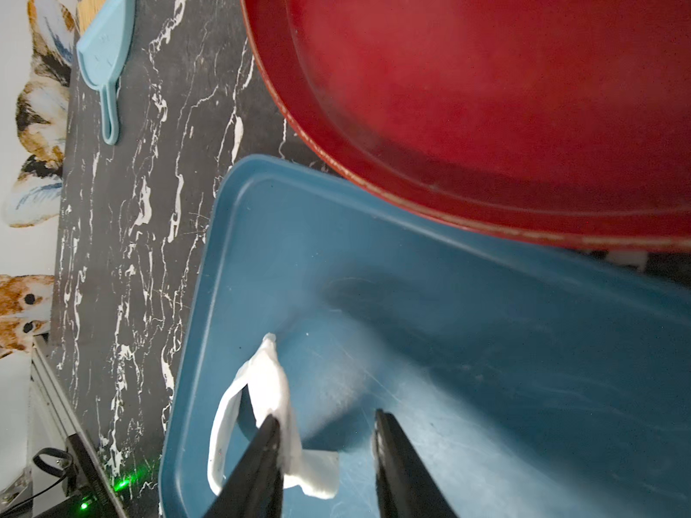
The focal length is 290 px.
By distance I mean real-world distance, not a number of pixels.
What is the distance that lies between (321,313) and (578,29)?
14.1 centimetres

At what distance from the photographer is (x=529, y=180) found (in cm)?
10.5

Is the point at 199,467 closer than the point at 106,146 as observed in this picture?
Yes

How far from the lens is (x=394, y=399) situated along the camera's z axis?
0.130m

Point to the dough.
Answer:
[270,404]

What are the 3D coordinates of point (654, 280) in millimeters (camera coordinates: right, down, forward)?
(87, 6, 87)

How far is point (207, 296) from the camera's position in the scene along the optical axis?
20.0 cm

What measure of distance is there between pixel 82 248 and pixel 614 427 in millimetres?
491

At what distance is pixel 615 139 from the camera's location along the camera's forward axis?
95 mm

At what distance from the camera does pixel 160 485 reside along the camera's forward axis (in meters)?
0.223

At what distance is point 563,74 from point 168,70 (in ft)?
0.914

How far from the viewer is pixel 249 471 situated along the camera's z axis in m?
0.067

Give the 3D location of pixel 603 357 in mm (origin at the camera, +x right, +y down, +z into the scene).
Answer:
(81, 29, 95)

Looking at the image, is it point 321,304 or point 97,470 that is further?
point 97,470

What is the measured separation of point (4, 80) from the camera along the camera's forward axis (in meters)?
0.364

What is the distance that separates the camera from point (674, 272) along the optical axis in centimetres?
8.9

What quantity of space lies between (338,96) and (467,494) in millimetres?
174

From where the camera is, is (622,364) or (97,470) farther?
(97,470)
